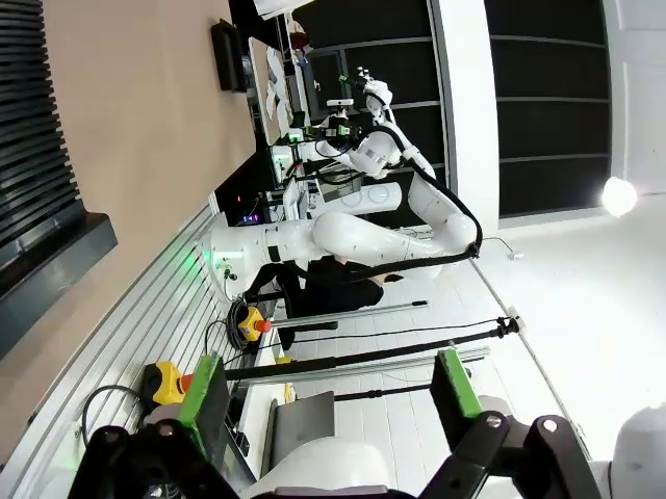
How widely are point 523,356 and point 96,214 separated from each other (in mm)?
3548

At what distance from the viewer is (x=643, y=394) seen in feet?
7.548

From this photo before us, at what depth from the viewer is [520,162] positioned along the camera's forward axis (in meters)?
4.937

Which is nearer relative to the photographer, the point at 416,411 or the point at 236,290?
the point at 236,290

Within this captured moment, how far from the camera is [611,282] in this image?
144.69 inches

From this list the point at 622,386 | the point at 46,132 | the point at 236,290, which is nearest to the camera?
the point at 46,132

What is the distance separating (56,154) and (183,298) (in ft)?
1.920

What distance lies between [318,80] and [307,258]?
13.839 feet

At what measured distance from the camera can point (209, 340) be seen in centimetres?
88.5

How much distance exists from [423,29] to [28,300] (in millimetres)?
5165

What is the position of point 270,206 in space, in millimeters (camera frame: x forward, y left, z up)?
(2030, 340, 267)

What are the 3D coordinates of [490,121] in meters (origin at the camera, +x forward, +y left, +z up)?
(4.393, -2.056, 1.743)

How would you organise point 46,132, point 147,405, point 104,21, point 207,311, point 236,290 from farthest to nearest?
point 236,290
point 207,311
point 147,405
point 104,21
point 46,132

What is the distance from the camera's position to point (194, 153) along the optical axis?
0.599 metres

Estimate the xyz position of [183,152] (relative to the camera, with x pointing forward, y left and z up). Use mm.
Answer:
(554, 237, 164)

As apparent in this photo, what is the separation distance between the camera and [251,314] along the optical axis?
1.075 meters

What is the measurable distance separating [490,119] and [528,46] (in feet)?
4.284

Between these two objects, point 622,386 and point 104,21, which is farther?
point 622,386

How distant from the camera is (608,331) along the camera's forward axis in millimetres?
3049

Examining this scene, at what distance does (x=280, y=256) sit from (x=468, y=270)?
13.080 feet

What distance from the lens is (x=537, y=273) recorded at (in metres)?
4.125

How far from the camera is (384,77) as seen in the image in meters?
4.526

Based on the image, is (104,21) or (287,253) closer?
(104,21)
